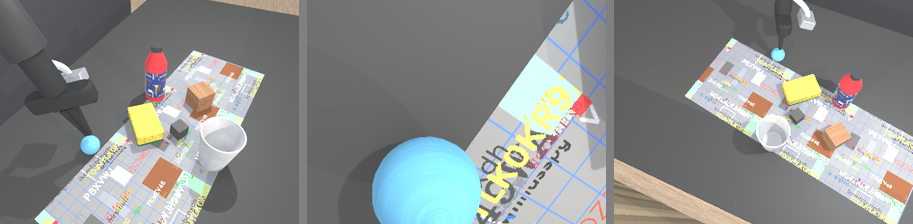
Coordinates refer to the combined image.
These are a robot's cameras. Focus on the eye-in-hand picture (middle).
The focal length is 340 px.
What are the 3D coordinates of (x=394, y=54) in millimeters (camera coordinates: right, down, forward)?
(-25, -23, 136)

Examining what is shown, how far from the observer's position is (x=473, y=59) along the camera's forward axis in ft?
0.477

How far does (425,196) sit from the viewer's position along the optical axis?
0.368ft

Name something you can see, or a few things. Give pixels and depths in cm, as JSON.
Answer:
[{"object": "ball", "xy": [425, 189], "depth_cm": 11.3}]

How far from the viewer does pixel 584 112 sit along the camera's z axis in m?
0.168

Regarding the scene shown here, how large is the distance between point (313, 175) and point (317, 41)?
5.6 centimetres

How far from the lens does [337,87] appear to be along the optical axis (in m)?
0.134

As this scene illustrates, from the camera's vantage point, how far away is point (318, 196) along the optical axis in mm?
145

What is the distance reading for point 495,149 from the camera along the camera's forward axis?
161 millimetres

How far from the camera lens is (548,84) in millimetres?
158

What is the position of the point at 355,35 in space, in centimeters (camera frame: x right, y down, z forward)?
(-3.9, -3.0, 13.0)

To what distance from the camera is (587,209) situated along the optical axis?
188mm
